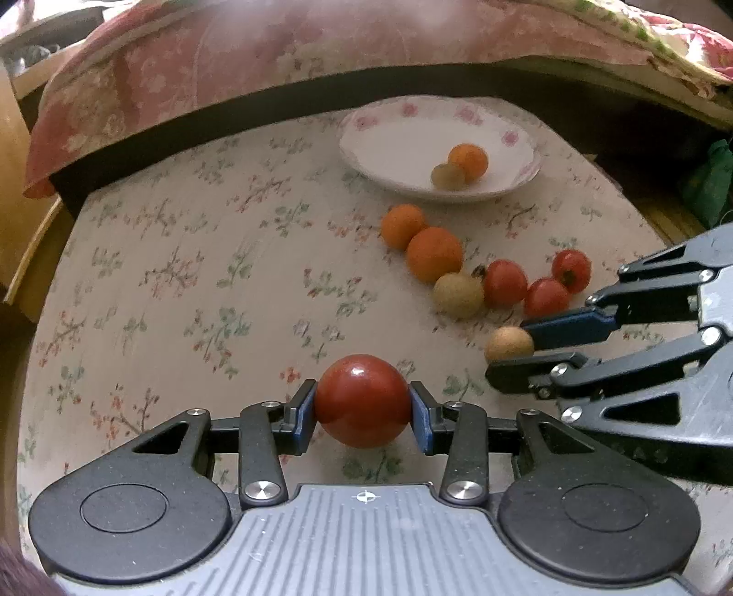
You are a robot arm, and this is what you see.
A laser rangefinder at the camera fires one pulse that strikes both the pale round fruit at [456, 292] and the large red tomato at [362, 404]. Does the reflection off the pale round fruit at [456, 292] come back later?
A. yes
B. no
A

Plotting raw top-origin pixel (x, y) centers on a standard y-up chart, which point sits nearer the chart's bottom, the pale round fruit at [456, 292] or the large red tomato at [362, 404]?
A. the large red tomato
B. the pale round fruit
B

Suppose both were swapped for identical balls at the same spots. Which ball would appear tinier, the large red tomato at [362, 404] or the pale round fruit at [456, 292]?
A. the pale round fruit
B. the large red tomato
A

